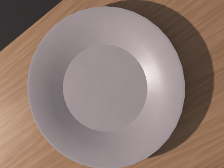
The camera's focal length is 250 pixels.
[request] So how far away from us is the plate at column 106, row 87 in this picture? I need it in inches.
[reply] 11.2
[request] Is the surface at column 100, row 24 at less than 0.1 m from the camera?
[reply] no
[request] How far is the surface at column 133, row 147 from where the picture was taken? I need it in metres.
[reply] 0.270
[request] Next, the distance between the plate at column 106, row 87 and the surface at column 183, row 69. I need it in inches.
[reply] 3.4
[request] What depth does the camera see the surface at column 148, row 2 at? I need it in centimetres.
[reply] 27.4
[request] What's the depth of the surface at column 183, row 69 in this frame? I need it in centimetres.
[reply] 26.9
